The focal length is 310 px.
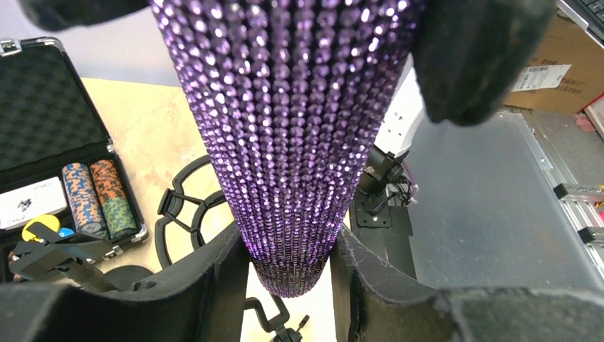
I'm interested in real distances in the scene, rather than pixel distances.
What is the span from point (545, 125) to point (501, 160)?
0.807ft

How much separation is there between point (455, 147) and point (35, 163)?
901 mm

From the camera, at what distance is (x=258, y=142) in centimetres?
6.1

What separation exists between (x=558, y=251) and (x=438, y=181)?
0.894 ft

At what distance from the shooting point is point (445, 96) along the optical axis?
0.043 meters

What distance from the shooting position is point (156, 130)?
68.6 cm

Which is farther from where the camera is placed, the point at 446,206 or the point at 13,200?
the point at 446,206

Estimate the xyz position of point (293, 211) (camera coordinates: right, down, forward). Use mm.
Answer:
(-3, 10, 80)

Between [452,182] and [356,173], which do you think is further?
[452,182]

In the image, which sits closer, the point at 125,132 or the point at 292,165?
the point at 292,165

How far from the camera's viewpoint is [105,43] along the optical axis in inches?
28.14

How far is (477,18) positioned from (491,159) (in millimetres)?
853

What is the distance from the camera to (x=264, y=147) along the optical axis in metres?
0.062

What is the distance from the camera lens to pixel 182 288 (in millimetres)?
67

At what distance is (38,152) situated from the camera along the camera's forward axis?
1.781 ft

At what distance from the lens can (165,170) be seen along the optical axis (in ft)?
2.056

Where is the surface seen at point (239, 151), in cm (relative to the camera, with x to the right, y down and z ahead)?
(-1.4, -0.5, 6.5)

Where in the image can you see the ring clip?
(178, 221)
